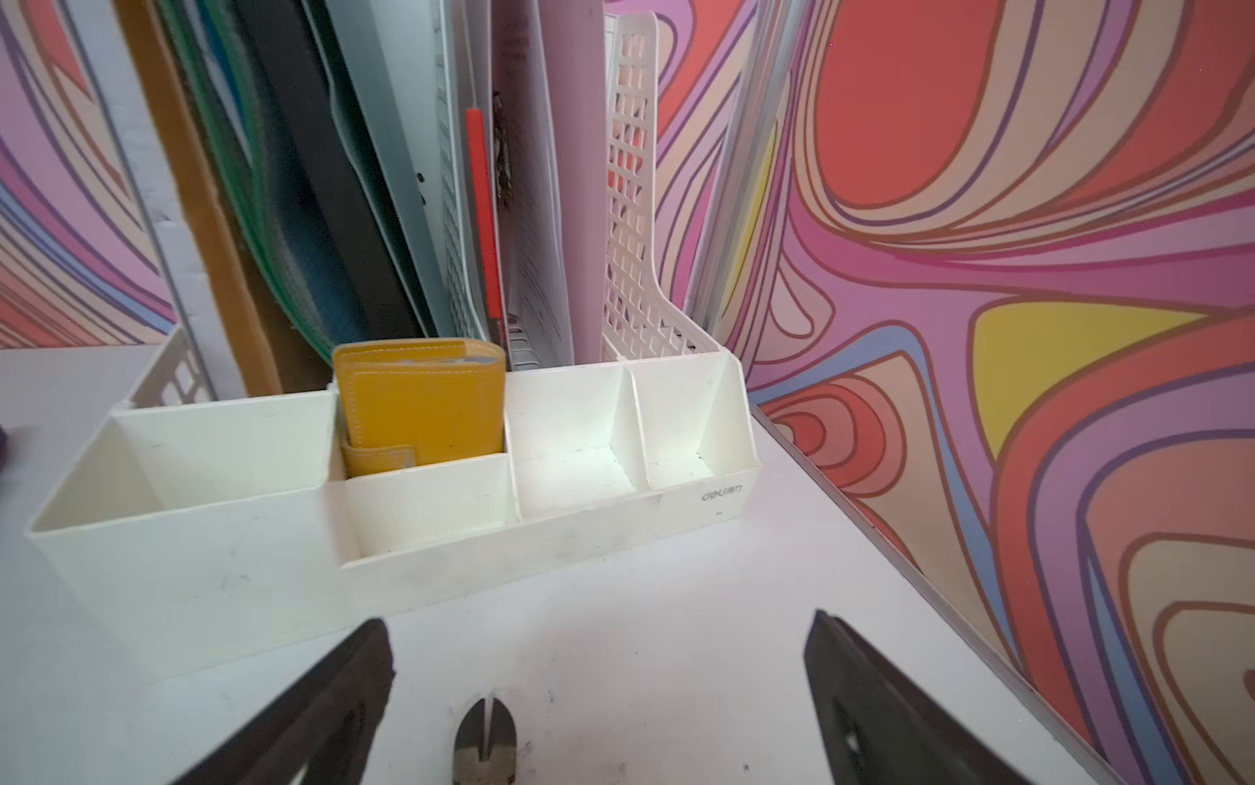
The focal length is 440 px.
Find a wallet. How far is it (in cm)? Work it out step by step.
Position in the image: (420, 388)
Endpoints: (416, 339), (429, 463)
Span in pixels = √((429 − 416)² + (463 − 339)²) = 125 px
True span ≈ 6.0 cm
Depth = focal length × true span ÷ span in pixels = 440 × 6.0 ÷ 125 = 21.1 cm
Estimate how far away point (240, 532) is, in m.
0.17
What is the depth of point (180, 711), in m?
0.18
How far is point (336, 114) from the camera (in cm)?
17.8
